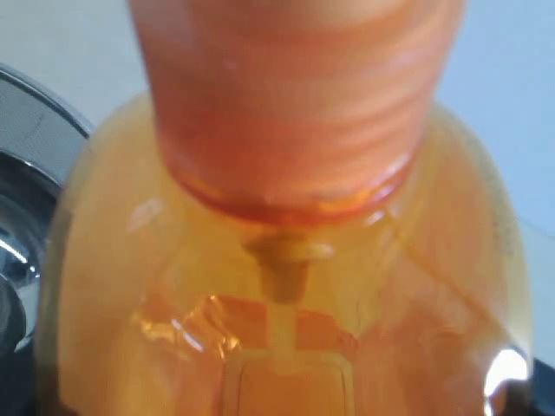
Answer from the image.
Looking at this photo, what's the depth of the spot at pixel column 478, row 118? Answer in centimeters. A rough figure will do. 41 cm.
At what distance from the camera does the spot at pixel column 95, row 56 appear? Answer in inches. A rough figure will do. 13 in.
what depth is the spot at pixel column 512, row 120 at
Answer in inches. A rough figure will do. 16 in.
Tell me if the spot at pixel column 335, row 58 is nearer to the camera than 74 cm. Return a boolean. True
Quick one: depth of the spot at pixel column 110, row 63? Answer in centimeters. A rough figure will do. 33 cm.
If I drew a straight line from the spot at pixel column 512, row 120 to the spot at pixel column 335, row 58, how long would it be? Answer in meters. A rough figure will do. 0.19 m.
